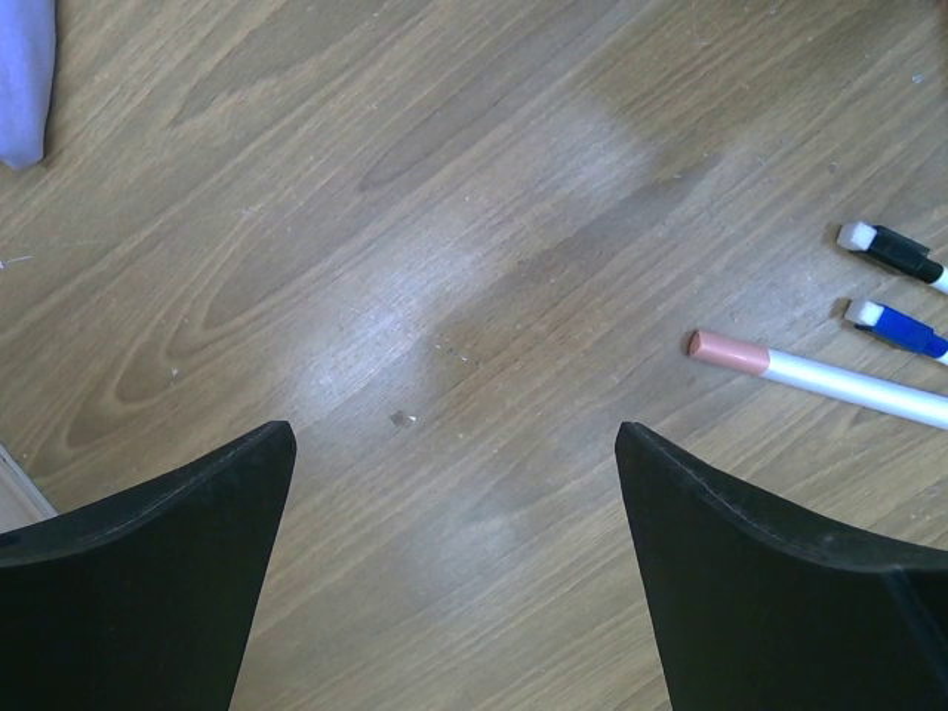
The gap from the gripper tips to the purple cloth at (27,92) is around 238 millimeters.
